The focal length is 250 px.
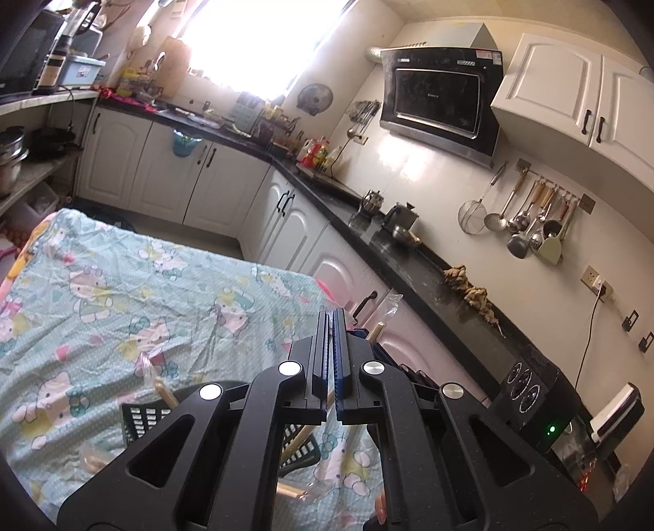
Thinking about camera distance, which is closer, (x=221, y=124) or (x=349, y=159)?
(x=221, y=124)

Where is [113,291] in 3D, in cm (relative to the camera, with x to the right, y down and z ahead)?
(-36.3, 5.3, 31.3)

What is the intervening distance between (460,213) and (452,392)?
3.962 ft

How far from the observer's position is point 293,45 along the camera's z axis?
1.540m

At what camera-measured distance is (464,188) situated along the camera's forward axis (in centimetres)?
108.6

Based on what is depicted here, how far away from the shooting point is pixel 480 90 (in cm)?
80.2

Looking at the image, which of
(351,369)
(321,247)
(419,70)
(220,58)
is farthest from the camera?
(220,58)

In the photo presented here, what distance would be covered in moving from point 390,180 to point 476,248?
0.712m

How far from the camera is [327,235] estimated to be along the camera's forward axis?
0.940m

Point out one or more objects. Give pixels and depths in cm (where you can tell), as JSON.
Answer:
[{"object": "Hello Kitty tablecloth", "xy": [122, 294], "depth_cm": 32.2}, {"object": "black appliance", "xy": [531, 393]}, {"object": "black countertop", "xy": [408, 261]}]

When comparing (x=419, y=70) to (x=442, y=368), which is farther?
(x=419, y=70)

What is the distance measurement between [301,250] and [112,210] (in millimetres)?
1283

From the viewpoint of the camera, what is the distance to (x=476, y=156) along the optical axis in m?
0.977

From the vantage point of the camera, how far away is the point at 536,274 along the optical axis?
0.763 metres

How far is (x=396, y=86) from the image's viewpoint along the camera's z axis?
4.245 feet

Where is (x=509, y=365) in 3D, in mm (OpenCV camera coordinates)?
(489, 280, 501)

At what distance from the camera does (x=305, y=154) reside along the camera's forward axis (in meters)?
1.778

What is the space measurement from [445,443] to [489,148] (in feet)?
4.084
